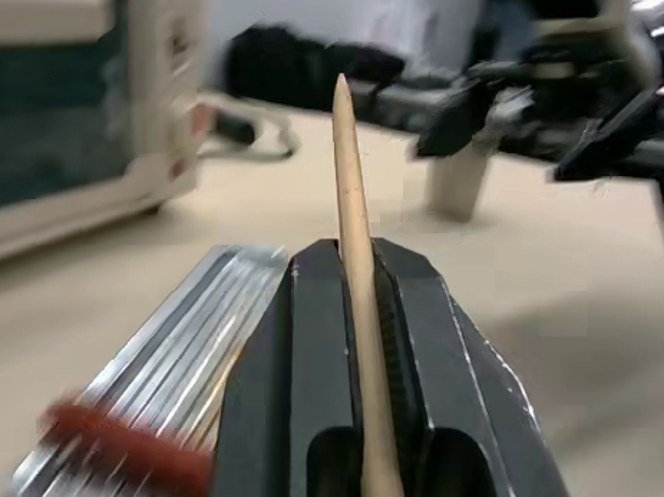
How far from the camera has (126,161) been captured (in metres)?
0.38

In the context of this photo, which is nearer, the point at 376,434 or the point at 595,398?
the point at 376,434

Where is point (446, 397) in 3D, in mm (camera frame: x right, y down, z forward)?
(12, 16, 63)

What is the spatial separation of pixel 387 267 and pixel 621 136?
10.31 inches

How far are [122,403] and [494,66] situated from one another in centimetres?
27.2

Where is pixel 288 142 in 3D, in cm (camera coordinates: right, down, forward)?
(-5.5, -13.4, 70.8)

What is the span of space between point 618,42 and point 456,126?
91mm

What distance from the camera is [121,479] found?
0.21m

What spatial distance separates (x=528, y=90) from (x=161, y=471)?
27.1 cm

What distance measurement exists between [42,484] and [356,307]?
0.18 metres

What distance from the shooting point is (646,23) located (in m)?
0.32

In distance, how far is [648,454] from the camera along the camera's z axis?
0.27 m

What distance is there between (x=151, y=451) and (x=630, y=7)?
0.982 feet

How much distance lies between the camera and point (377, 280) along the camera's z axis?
0.280 ft

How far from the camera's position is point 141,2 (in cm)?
33.9

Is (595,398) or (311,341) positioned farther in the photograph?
(595,398)

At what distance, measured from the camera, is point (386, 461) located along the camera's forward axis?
0.07 metres

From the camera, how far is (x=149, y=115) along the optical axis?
379 mm

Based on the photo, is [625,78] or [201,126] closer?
[625,78]

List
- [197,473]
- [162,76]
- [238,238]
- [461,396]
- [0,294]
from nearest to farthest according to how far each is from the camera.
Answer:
[461,396] < [197,473] < [0,294] < [162,76] < [238,238]

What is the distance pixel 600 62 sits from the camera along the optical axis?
302 millimetres

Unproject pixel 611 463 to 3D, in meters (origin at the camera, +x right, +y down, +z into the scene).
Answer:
(0.123, 0.095, 0.258)

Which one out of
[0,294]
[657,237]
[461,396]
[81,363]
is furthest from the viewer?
[657,237]
